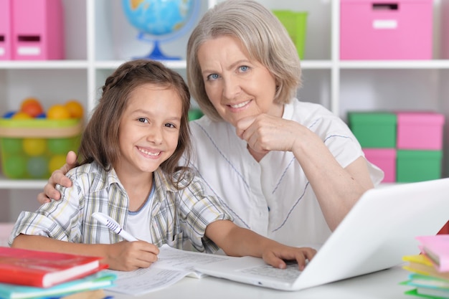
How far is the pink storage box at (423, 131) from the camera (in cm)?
257.8
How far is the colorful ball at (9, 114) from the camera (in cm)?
281.7
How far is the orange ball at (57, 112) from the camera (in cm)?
271.3
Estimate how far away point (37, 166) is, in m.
2.740
